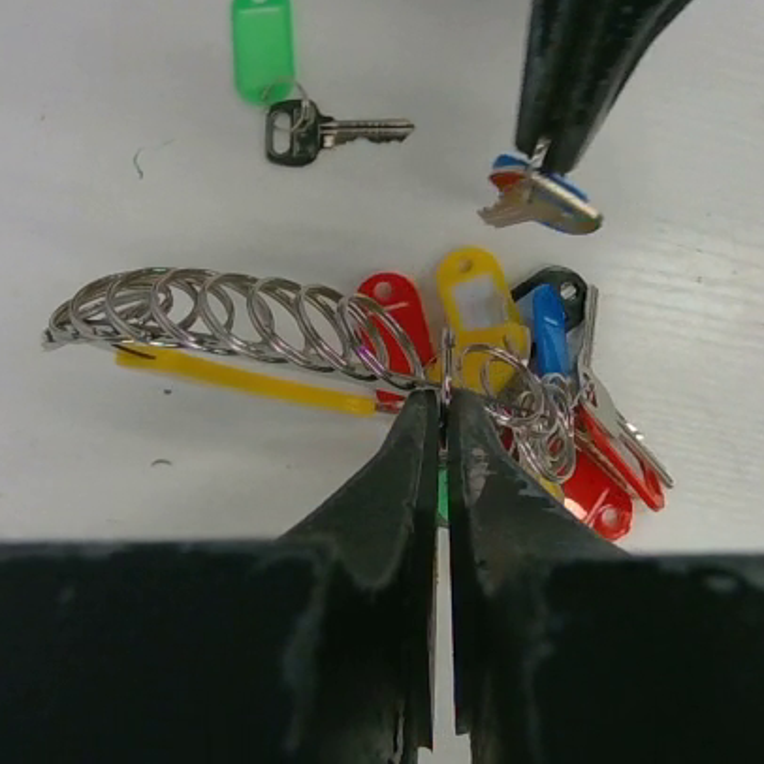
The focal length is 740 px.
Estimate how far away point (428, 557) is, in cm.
8.0
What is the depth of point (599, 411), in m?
0.225
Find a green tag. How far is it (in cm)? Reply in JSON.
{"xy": [262, 19], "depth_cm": 26.2}
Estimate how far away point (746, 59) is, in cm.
25.5
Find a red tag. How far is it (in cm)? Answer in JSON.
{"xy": [392, 288], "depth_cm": 24.5}
